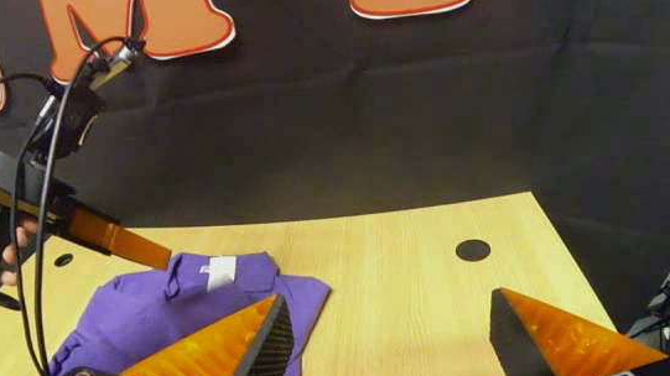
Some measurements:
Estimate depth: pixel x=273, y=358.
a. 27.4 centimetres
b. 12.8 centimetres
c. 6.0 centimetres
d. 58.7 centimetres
b.
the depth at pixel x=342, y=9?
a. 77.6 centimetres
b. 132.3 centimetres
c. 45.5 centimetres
c.
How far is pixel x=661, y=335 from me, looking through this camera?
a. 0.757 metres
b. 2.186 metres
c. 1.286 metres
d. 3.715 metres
a.
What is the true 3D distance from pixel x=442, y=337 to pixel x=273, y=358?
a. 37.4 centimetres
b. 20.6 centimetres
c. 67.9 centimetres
a.
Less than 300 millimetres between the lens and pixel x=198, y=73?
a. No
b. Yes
a.
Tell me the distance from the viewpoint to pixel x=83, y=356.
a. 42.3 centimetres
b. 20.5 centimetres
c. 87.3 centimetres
a.
